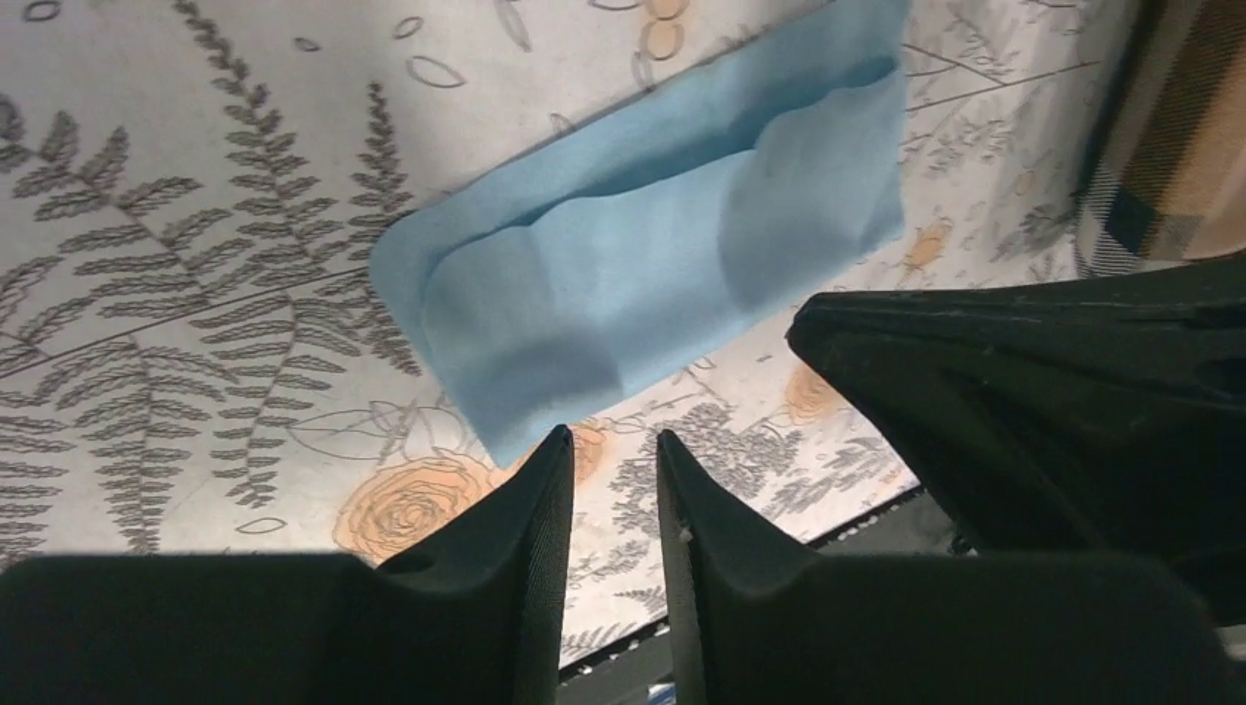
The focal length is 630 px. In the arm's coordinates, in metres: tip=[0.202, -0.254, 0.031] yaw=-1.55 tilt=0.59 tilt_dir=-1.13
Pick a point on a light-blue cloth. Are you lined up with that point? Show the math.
Light-blue cloth: at (611, 256)
Spot straight below the gripper: (582, 398)
Offset right in the picture ≈ 0.011 m
Offset up in the picture ≈ 0.037 m
Picture right, in the arm's axes = (cos(yaw), sin(yaw)) = (cos(-1.55), sin(-1.55)) = (0.021, -1.000)
Picture up, in the arm's axes = (-sin(yaw), cos(yaw)) = (1.000, 0.021)
Move = offset right × picture right + offset up × picture up = 0.011 × (0.021, -1.000) + 0.037 × (1.000, 0.021) = (0.037, -0.010) m
New position = tip + move = (0.202, -0.254) + (0.037, -0.010) = (0.239, -0.264) m
Distance to move = √(0.037² + (-0.010)²) = 0.038 m
Lined up (within 0.02 m)? 0.038 ≥ 0.02, so no
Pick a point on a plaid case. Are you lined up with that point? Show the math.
Plaid case: at (1161, 212)
Spot straight below the gripper: (582, 398)
Offset right in the picture ≈ 0.183 m
Offset up in the picture ≈ 0.026 m
Picture right, in the arm's axes = (cos(yaw), sin(yaw)) = (cos(-1.55), sin(-1.55)) = (0.021, -1.000)
Picture up, in the arm's axes = (-sin(yaw), cos(yaw)) = (1.000, 0.021)
Move = offset right × picture right + offset up × picture up = 0.183 × (0.021, -1.000) + 0.026 × (1.000, 0.021) = (0.030, -0.182) m
New position = tip + move = (0.202, -0.254) + (0.030, -0.182) = (0.232, -0.436) m
Distance to move = √(0.030² + (-0.182)²) = 0.184 m
Lined up (within 0.02 m)? 0.184 ≥ 0.02, so no
